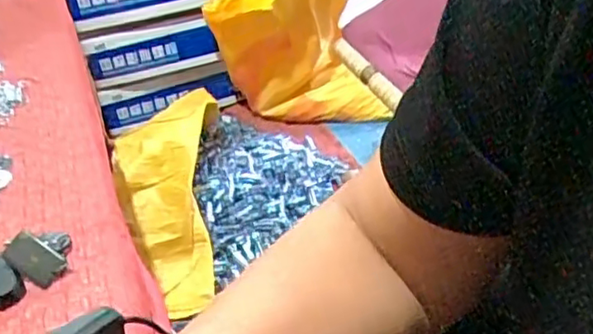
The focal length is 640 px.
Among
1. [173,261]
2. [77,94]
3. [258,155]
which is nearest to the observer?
[77,94]

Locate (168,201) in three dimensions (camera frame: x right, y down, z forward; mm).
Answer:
(-226, 61, 1114)

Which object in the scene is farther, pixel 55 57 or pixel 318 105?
pixel 318 105

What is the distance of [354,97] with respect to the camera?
1.45 m

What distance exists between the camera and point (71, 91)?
79.2 centimetres

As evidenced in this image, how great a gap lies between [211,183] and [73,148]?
1.739ft

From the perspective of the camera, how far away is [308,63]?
4.656 ft

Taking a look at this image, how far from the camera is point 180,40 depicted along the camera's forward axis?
1.50 m

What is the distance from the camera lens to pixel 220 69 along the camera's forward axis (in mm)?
1540

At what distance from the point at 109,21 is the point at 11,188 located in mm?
913

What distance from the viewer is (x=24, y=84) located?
2.602ft

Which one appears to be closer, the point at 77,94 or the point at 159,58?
the point at 77,94

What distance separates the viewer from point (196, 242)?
1.10 m

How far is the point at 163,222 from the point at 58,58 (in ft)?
1.17

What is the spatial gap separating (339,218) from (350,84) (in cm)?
113.6

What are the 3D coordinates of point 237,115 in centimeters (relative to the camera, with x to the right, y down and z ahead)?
(-14.1, -12.3, 151.6)

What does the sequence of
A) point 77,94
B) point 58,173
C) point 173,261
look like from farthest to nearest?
point 173,261, point 77,94, point 58,173

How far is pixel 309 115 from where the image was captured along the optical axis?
1.47 meters

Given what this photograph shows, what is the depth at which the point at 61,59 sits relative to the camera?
862 mm

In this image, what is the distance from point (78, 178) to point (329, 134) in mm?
864

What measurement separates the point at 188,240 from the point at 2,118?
0.44 meters

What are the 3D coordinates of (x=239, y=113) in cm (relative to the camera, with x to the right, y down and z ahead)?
(-13.8, -12.7, 152.1)
